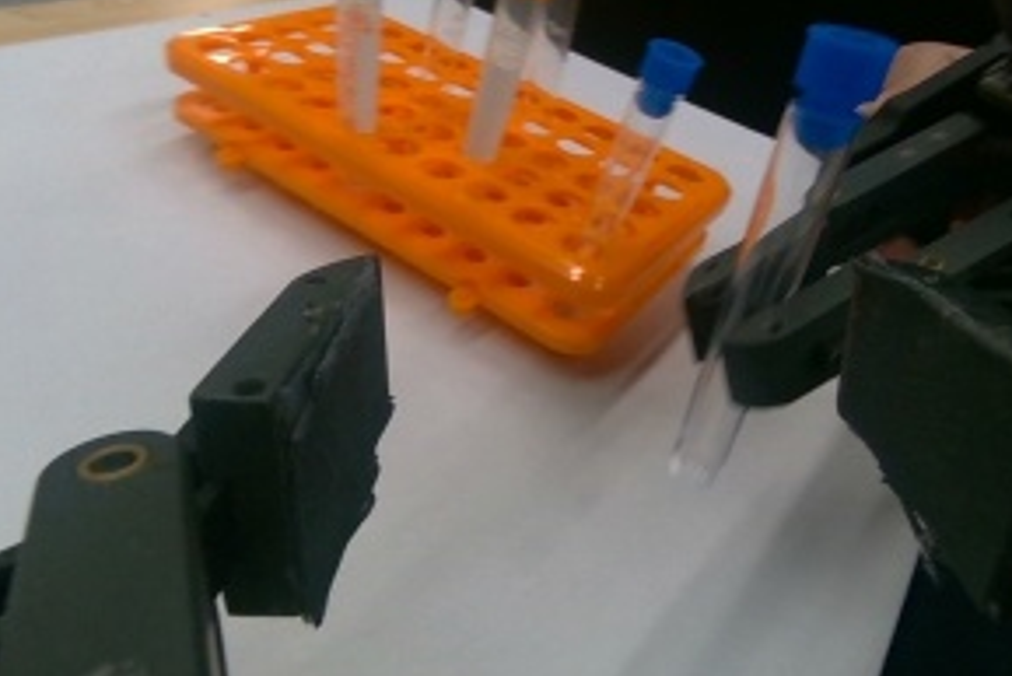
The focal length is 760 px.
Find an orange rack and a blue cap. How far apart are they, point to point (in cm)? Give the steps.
Orange rack: pixel (481, 218), depth ≈ 28.1 cm
Blue cap: pixel (845, 57), depth ≈ 13.5 cm
Difference in the image plane ≈ 7.7 cm
Depth difference = 28.1 - 13.5 = 14.6 cm
Distance = √(difference in the image plane² + depth difference²) = √(7.7² + 14.6²) = 16.5 cm
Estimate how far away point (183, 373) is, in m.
0.258
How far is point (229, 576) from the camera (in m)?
0.075
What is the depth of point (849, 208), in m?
0.192
